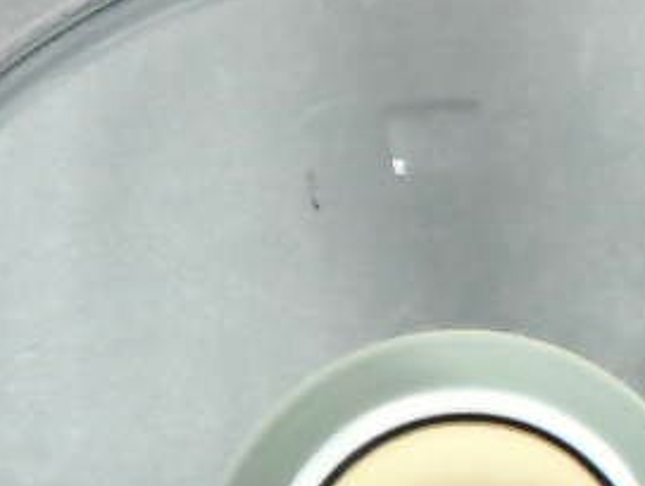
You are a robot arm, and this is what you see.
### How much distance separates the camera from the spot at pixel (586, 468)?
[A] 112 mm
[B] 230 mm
A

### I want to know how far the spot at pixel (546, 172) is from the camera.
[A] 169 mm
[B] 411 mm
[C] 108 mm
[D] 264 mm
B

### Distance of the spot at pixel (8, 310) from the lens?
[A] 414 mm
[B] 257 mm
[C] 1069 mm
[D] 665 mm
A

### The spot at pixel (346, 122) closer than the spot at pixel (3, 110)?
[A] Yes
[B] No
B

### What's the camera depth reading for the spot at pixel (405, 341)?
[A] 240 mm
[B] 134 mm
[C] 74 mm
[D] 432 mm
B

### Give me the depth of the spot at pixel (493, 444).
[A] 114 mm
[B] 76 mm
A

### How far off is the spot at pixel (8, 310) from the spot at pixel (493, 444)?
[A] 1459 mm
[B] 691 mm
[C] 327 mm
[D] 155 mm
C

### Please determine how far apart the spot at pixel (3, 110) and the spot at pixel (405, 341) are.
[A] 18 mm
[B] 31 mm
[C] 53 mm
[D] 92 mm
D

